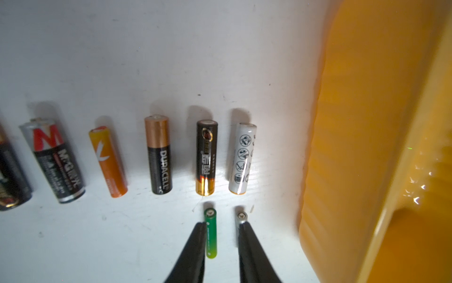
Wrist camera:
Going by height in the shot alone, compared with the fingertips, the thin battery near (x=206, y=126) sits higher.
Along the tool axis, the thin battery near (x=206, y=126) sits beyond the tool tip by 2.7 cm.
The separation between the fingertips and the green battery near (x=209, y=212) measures 3.4 cm.
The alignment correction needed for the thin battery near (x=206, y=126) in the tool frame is 1.1 cm left and 5.1 cm up.
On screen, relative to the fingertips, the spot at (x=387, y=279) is lower.
